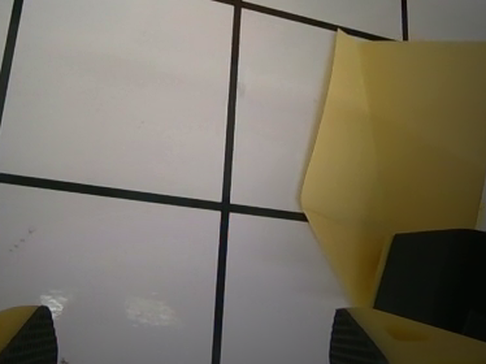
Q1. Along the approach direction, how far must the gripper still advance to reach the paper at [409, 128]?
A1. 17.5cm.

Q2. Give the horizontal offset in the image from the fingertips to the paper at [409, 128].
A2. 11.4cm to the right.

